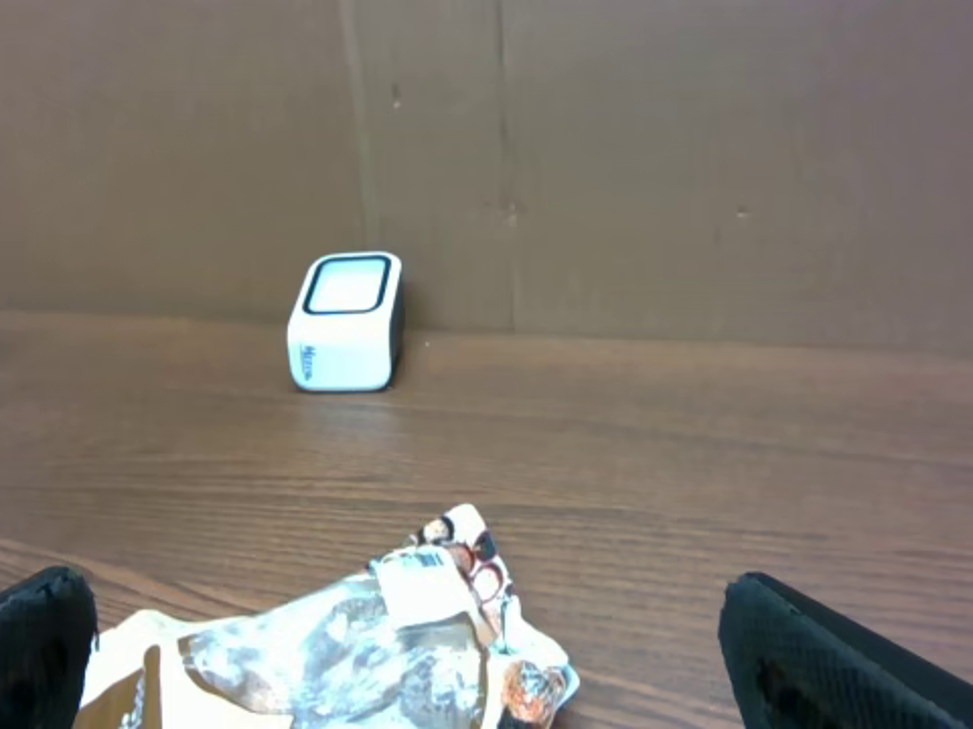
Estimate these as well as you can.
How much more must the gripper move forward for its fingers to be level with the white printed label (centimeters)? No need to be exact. ~17 centimetres
